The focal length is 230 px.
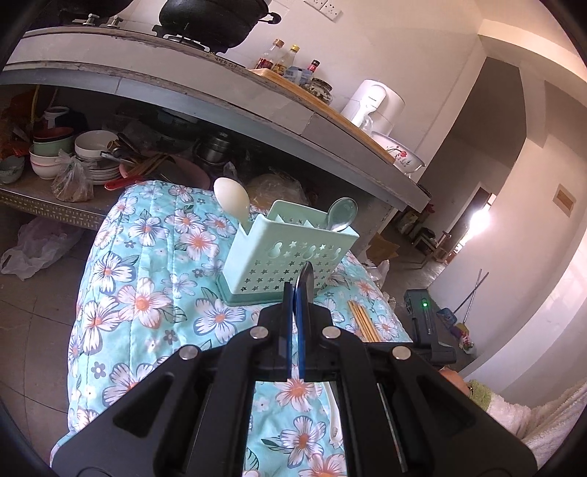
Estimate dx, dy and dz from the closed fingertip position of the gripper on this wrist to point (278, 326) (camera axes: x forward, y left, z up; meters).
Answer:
(-0.043, 0.007, -0.004)

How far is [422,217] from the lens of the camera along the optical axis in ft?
13.49

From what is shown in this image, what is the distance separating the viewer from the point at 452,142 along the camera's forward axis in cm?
375.8

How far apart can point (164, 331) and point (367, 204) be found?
676mm

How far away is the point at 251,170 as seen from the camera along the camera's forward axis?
77.4 cm

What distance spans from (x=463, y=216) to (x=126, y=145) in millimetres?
5062

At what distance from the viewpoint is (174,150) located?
0.67 m

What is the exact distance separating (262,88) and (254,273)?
1.006ft

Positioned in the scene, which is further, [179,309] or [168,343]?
[179,309]

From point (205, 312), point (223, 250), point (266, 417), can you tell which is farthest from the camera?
point (223, 250)

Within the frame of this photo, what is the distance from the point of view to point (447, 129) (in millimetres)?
1326

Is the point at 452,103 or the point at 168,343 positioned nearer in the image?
the point at 168,343

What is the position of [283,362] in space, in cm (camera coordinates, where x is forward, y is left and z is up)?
(7.0, 0.4, -4.5)

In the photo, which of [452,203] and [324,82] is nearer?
[324,82]

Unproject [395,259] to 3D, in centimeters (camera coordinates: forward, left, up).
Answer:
(271.7, -130.2, -33.6)

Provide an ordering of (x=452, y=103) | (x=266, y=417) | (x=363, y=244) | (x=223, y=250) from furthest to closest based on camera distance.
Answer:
1. (x=452, y=103)
2. (x=363, y=244)
3. (x=223, y=250)
4. (x=266, y=417)

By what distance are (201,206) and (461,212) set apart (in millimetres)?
4748

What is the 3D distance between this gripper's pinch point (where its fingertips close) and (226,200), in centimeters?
16.7

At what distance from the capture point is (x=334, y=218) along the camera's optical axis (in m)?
0.38

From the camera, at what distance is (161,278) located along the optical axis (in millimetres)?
251

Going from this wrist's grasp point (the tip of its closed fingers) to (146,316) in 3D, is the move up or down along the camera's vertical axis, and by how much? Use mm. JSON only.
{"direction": "down", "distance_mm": 57}

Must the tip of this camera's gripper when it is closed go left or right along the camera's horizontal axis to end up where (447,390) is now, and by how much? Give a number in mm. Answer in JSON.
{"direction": "right", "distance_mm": 46}

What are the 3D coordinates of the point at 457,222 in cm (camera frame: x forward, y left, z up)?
(372.9, -331.7, 22.1)

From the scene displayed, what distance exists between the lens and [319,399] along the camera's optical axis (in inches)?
9.07

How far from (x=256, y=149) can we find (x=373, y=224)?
0.54 metres

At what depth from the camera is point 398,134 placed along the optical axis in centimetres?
119.9

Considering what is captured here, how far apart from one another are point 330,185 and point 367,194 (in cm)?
20.0
